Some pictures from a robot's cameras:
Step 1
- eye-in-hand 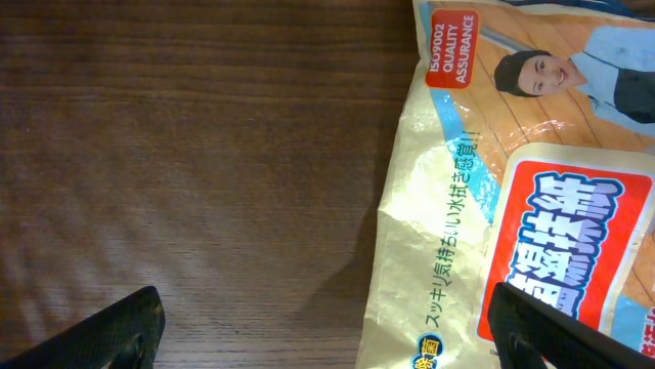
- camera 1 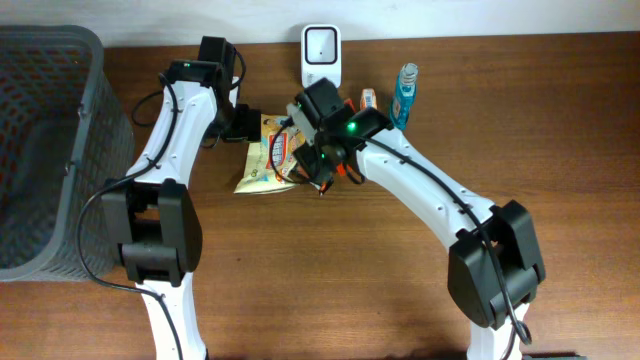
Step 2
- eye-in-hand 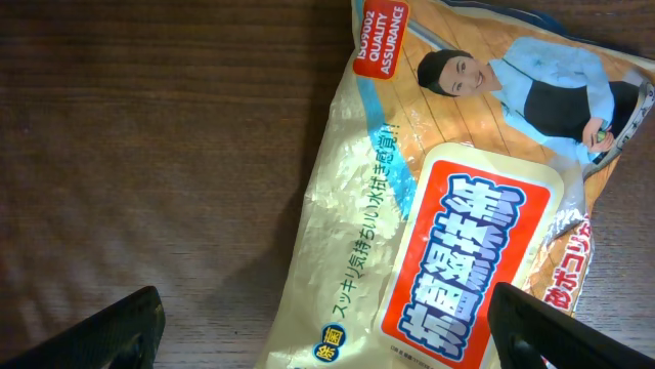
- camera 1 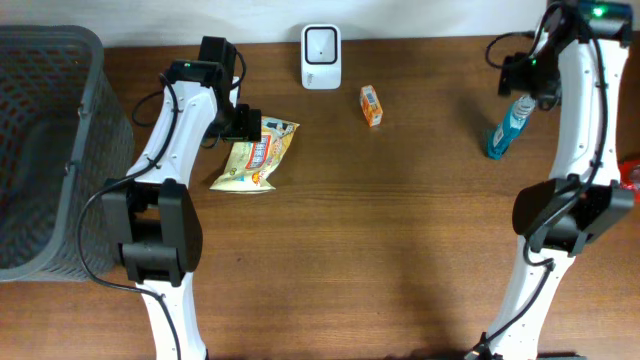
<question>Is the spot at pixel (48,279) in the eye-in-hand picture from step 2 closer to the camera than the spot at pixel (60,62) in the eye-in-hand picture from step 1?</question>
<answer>Nope.</answer>
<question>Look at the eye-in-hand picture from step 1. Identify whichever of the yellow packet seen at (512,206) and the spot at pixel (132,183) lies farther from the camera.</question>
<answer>The spot at pixel (132,183).</answer>
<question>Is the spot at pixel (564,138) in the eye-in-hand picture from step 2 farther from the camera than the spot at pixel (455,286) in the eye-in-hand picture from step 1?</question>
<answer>Nope.</answer>
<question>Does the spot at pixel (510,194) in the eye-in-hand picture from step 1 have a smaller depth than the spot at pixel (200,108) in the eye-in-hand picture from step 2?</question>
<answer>Yep.</answer>
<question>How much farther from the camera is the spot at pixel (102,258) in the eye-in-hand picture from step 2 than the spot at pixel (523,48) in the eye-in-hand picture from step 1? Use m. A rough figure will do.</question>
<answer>0.07 metres.</answer>
